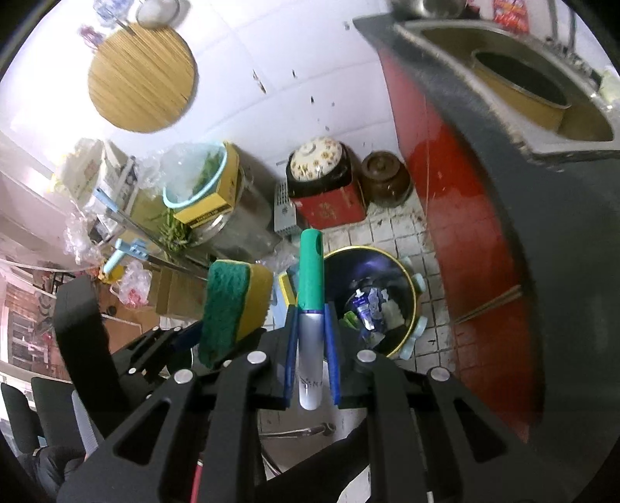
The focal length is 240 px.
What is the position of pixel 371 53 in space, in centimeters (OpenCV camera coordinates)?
(19.8, -66.7, 56.3)

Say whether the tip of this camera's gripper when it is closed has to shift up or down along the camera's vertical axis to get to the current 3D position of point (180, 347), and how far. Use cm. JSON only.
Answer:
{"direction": "down", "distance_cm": 4.5}

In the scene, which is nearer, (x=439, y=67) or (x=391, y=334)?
(x=439, y=67)

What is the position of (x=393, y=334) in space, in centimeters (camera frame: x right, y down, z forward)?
(21.9, 21.4, 58.6)

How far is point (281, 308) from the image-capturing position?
0.960 meters

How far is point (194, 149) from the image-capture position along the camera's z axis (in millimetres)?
686

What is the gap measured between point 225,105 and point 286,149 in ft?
1.129

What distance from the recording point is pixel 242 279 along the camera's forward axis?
164mm

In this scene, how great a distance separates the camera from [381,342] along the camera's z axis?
0.590 meters

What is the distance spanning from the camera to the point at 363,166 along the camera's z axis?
91.3 cm

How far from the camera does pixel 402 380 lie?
0.210ft

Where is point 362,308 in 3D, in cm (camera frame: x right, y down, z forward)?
(14.2, 15.4, 64.6)

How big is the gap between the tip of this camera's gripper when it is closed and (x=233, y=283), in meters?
0.072

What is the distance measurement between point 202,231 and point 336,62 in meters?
0.798

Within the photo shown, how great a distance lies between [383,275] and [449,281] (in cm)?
22.0

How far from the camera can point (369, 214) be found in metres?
1.058

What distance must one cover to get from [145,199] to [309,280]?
1.110 metres

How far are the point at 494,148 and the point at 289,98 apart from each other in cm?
78.0

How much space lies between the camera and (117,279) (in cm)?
113.4

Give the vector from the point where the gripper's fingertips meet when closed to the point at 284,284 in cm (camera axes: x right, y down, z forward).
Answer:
(-11.4, 9.0, 85.4)

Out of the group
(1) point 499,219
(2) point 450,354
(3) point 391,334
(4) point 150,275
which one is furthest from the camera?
(4) point 150,275

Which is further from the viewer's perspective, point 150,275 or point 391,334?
point 150,275

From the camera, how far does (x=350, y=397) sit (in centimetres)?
6.1

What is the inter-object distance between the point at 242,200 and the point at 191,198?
0.221 meters

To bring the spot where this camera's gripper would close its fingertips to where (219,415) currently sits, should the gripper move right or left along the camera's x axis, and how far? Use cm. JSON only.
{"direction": "left", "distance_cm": 2.5}

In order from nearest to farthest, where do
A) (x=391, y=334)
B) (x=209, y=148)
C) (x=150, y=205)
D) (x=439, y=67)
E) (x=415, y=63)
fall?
(x=439, y=67) → (x=415, y=63) → (x=391, y=334) → (x=209, y=148) → (x=150, y=205)

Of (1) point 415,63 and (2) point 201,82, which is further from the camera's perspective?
(2) point 201,82
